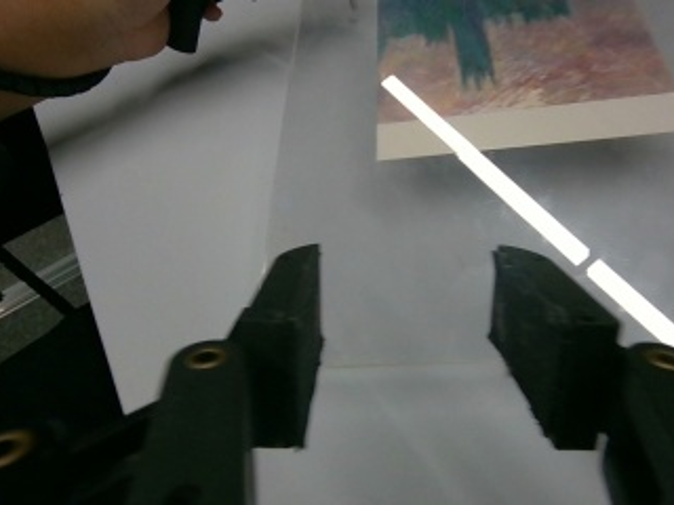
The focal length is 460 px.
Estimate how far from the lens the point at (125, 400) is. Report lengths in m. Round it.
0.20m
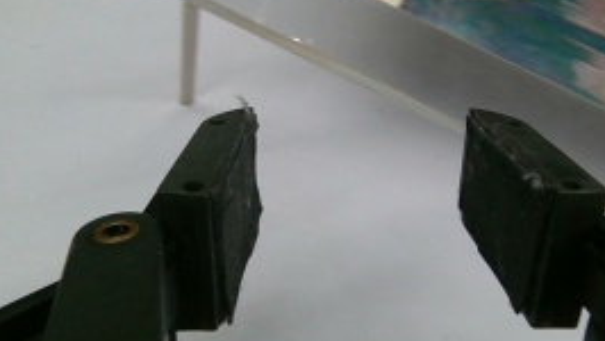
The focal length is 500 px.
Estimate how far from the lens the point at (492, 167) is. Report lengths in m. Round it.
0.09m
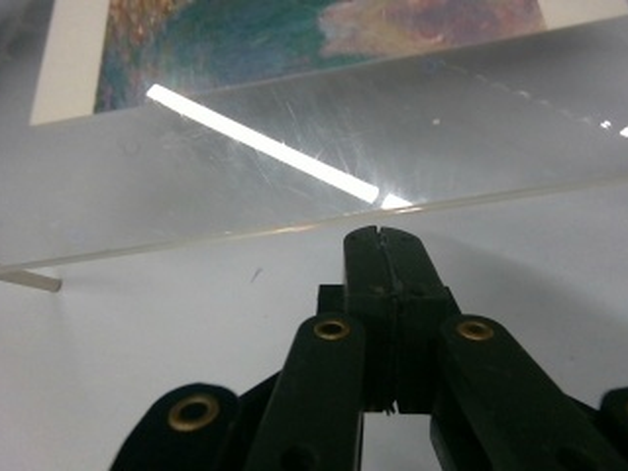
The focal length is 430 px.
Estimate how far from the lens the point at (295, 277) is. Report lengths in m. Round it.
0.16m
